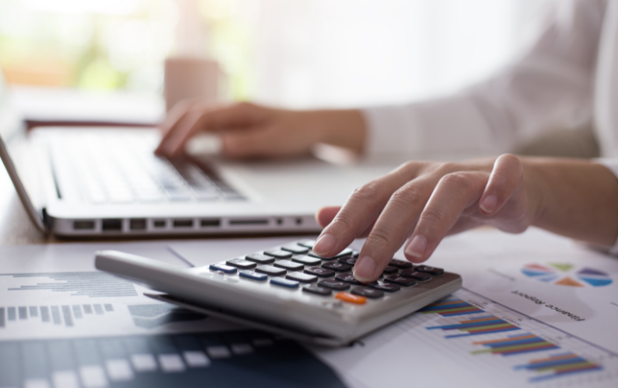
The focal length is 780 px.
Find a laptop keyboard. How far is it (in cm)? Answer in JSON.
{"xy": [133, 172], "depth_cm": 63.7}
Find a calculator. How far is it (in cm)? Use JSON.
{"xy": [291, 289], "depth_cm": 36.4}
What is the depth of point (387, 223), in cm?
40.8
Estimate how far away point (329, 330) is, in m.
0.331
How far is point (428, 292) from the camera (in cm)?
38.6
